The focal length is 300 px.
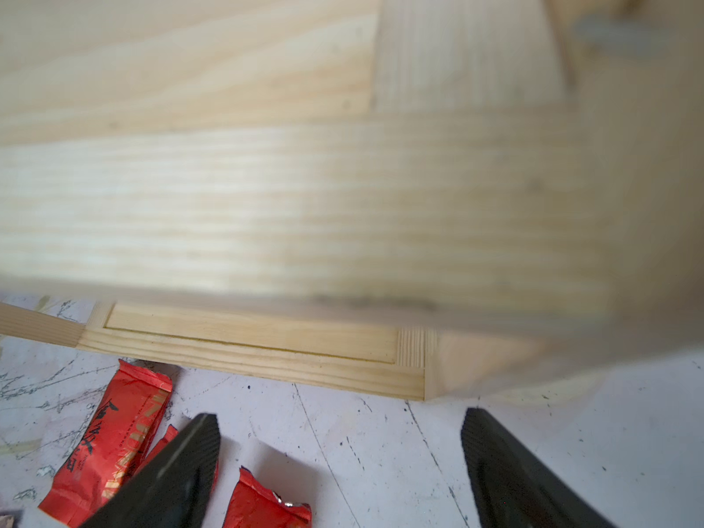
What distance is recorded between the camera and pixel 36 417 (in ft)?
0.826

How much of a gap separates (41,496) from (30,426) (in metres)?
0.058

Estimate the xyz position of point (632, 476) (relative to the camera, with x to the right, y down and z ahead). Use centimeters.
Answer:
(16.4, 11.7, 18.5)

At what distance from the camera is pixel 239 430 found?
0.736ft

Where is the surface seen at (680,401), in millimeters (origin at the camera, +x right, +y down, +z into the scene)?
(203, 79, 195)

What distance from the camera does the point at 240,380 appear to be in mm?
239

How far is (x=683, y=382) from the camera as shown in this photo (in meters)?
0.199

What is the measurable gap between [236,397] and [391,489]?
0.130m

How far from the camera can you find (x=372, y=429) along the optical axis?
8.37 inches

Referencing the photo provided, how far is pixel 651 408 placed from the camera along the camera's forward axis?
196 mm

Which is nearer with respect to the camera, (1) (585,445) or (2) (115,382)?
(1) (585,445)

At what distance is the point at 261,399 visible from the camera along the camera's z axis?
23.1 cm

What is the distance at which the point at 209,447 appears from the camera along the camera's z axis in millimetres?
89

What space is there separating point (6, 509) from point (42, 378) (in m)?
0.093

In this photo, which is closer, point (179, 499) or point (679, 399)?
point (179, 499)

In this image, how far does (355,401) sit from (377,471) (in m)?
0.043

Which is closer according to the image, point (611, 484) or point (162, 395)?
point (611, 484)

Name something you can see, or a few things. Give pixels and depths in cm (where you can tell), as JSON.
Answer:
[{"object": "red tea bags", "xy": [107, 439], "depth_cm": 21.4}, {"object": "shelf", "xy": [240, 205]}]
